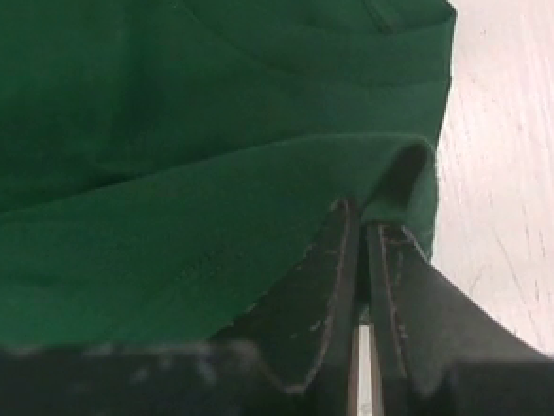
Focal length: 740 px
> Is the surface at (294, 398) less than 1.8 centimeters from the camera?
No.
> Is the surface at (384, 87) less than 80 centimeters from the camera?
Yes.
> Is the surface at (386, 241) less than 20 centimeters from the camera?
Yes.
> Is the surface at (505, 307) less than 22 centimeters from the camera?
No.
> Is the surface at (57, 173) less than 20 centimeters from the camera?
No.
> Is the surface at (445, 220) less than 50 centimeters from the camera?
Yes.
